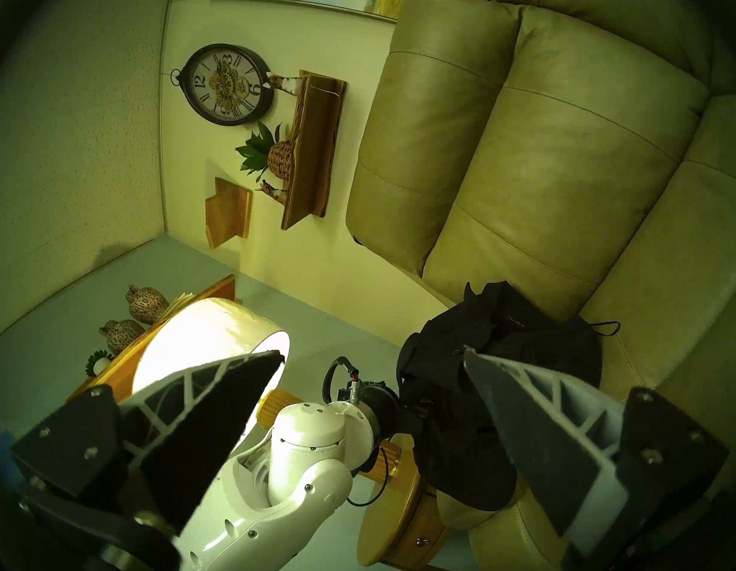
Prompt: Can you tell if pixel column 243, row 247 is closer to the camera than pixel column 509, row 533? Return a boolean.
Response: False

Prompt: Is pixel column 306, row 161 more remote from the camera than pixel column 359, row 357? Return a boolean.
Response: False

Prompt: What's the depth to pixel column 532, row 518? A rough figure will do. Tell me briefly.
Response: About 1 ft.

